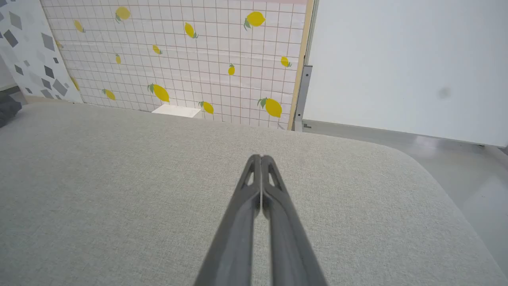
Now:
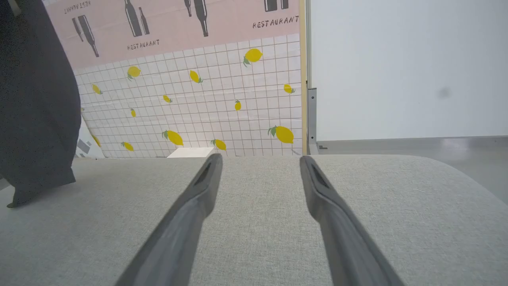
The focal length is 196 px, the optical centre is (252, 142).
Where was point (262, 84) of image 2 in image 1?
[260, 52]
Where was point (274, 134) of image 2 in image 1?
[263, 105]
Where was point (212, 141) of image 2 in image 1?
[200, 103]
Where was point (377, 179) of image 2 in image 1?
[350, 161]
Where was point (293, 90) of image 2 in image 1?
[289, 64]
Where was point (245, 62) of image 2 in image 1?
[246, 24]
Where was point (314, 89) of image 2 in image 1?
[310, 67]
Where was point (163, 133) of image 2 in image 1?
[149, 86]
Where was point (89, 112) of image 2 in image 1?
[69, 50]
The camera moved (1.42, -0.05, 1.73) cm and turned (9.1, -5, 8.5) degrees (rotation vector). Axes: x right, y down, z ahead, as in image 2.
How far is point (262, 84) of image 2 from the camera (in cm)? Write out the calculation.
In image 1: (260, 52)
Lens distortion: small
With the camera's turn undone = (260, 52) rotated by (-9.1, 5, -8.5) degrees = (266, 86)
Disparity in x = 266 - 262 = 4 px, too small to triangulate
Depth ≈ 79.2 cm
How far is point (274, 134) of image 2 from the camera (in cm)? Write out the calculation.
In image 1: (263, 105)
Lens distortion: small
With the camera's turn undone = (263, 105) rotated by (-9.1, 5, -8.5) degrees = (277, 134)
Disparity in x = 277 - 274 = 3 px, too small to triangulate
Depth ≈ 87.9 cm
